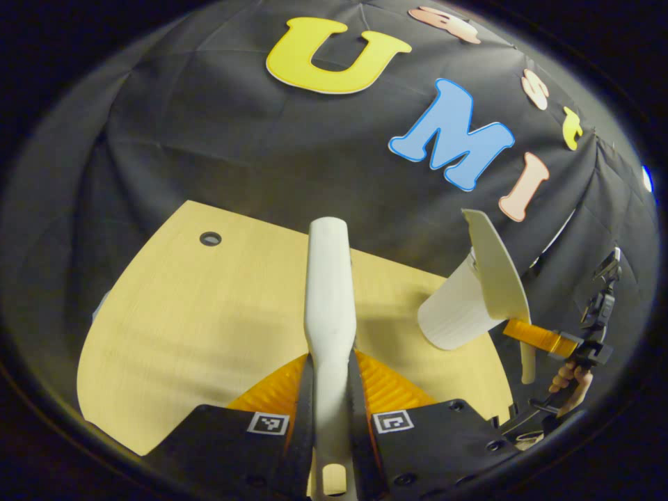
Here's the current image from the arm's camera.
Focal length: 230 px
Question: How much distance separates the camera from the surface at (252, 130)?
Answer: about 49 centimeters

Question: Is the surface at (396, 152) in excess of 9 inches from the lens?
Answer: yes

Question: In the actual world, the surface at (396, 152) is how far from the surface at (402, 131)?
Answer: about 7 centimeters

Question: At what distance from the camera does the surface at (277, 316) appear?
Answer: about 42 centimeters

